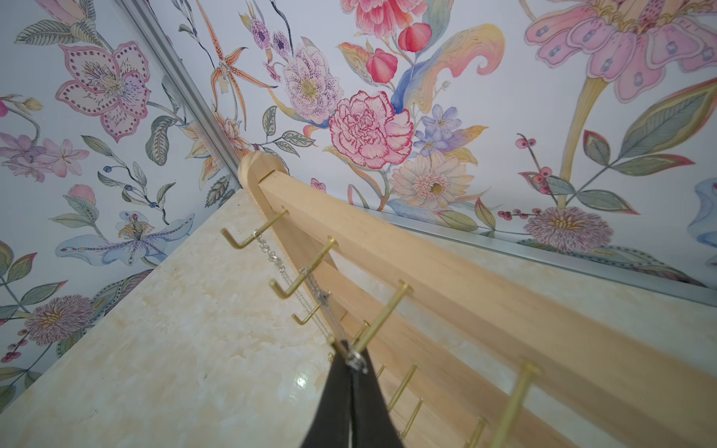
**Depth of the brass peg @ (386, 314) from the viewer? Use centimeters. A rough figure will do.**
~9 cm.

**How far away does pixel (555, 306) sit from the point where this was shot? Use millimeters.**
~68 mm.

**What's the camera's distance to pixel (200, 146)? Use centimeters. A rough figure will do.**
~64 cm.

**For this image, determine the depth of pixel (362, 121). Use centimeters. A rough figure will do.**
~40 cm.

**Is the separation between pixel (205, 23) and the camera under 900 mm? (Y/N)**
Y.

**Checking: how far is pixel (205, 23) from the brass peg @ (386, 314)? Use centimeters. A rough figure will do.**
~56 cm.

